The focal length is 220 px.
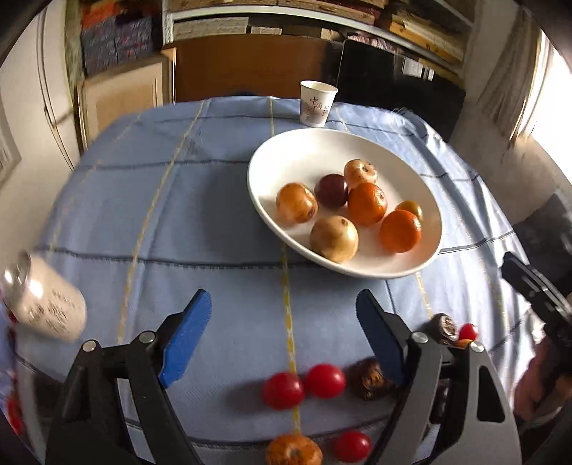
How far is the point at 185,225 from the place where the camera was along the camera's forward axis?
0.739 feet

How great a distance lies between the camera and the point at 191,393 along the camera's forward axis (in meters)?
0.130

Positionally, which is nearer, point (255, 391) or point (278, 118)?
point (255, 391)

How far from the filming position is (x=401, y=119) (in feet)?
1.673

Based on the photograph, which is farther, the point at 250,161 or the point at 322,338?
the point at 250,161

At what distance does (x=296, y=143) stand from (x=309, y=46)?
3.266 feet

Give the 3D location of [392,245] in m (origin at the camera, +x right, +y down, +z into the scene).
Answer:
(0.112, 0.013, 0.212)

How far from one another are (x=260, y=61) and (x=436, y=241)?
1.151 m

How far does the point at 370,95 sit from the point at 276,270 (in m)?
1.221

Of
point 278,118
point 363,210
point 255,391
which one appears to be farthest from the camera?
point 278,118

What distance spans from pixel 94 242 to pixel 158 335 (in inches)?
8.93

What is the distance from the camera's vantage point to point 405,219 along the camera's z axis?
20.0 cm

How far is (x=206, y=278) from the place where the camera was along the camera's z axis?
0.636 feet

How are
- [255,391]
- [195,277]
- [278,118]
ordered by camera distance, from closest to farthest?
[255,391] → [195,277] → [278,118]

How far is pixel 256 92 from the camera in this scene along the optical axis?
1.014m

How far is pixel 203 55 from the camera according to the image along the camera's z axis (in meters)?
0.796

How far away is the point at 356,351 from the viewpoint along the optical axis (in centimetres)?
16.8

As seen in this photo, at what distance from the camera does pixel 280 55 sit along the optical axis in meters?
0.870

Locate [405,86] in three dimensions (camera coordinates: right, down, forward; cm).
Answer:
(69.3, -84.8, 93.7)

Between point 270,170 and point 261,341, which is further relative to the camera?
point 270,170

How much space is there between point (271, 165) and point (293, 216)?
90 millimetres

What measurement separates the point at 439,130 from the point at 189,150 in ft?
5.235

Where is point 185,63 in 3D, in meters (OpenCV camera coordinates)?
(-0.511, -0.875, 0.803)
